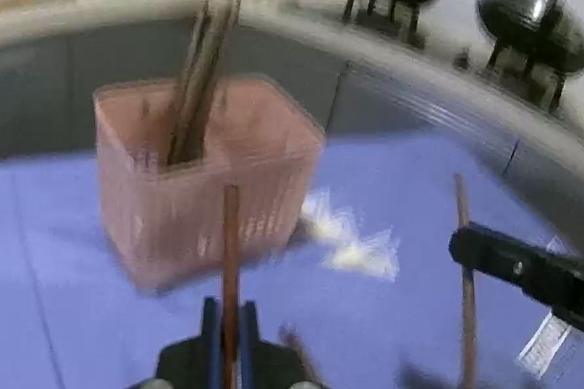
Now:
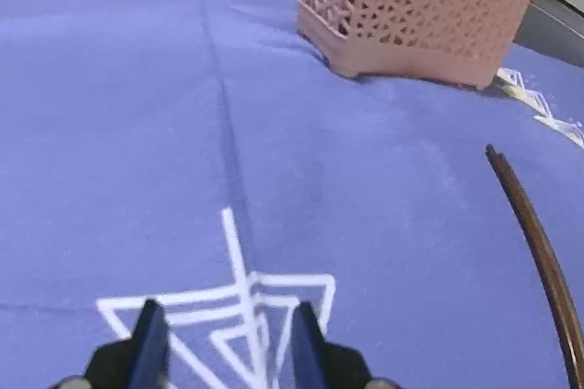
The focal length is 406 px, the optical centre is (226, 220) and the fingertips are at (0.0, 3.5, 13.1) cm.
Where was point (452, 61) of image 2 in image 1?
[246, 242]
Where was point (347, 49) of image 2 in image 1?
[144, 268]
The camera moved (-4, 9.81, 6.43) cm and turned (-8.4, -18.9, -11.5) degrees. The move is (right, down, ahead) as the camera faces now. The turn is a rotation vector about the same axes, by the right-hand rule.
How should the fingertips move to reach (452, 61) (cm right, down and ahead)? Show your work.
Match in image 1: (246, 242)
Lens distortion: too large to triangulate
Estimated depth ≈ 24.1 cm
Right of the camera ≈ 16.1 cm
Down from the camera ≈ -11.4 cm
From the fingertips = (right, down, depth) - fingertips = (16.1, -11.4, 24.1) - (0.0, 3.5, 13.1) = (16.1, -14.9, 11.0) cm
Would the fingertips close on that exact spot? no
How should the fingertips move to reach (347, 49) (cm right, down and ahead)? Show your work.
Match in image 1: (144, 268)
Lens distortion: too large to triangulate
Estimated depth ≈ 22.6 cm
Right of the camera ≈ 7.4 cm
Down from the camera ≈ -10.6 cm
From the fingertips = (right, down, depth) - fingertips = (7.4, -10.6, 22.6) - (0.0, 3.5, 13.1) = (7.4, -14.1, 9.5) cm
Would the fingertips close on that exact spot? no
